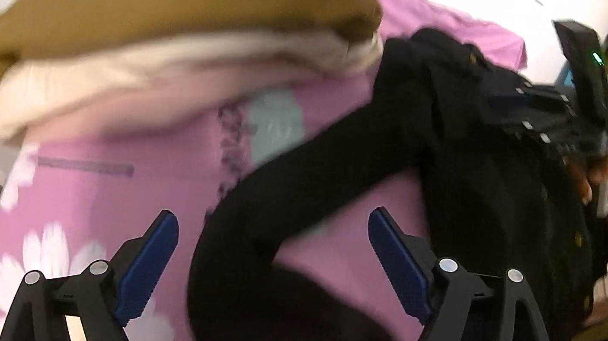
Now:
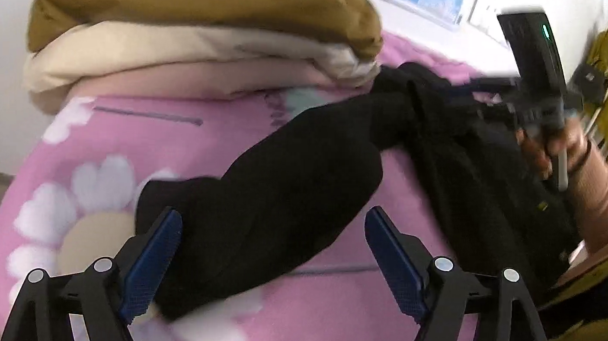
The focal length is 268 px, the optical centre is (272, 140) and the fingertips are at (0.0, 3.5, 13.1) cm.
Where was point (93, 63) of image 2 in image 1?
[27, 114]
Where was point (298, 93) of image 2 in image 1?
[265, 102]
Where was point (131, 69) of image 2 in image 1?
[64, 112]
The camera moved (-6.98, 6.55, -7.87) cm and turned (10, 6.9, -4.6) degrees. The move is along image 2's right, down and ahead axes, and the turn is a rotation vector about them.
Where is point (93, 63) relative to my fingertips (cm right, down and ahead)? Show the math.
Match in image 1: (27, 114)
Lens distortion: too large to triangulate
Depth by eye ≈ 23.4 cm
Right of the camera ≈ -19.3 cm
Down from the camera ≈ -8.3 cm
From the fingertips = (right, down, depth) - fingertips = (-19.3, -8.3, 23.4) - (0.0, 3.5, 13.1) = (-19.3, -11.8, 10.3) cm
Between the fingers? no
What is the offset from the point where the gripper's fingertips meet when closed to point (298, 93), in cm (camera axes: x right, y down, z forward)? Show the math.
Match in image 1: (265, 102)
Lens distortion: small
Corrected for the turn = (265, 102) rotated by (-10, -6.9, 4.6) degrees = (234, 147)
Disparity in x = 234 - 298 = -64 px
Pixels from centre = 234 - 272 = -38 px
Depth = (focal length * move right - pixels from centre * move ahead) / disparity = (268 * (-6.98) - (-38) * (-7.87)) / (-64) = (-1870.64 - 299.06) / (-64) = -2169.7 / (-64) = 33.9 cm
Right of the camera ≈ 3.4 cm
Down from the camera ≈ -6.1 cm
From the fingertips = (right, down, depth) - fingertips = (3.4, -6.1, 33.9) - (0.0, 3.5, 13.1) = (3.4, -9.6, 20.8) cm
Between the fingers? no
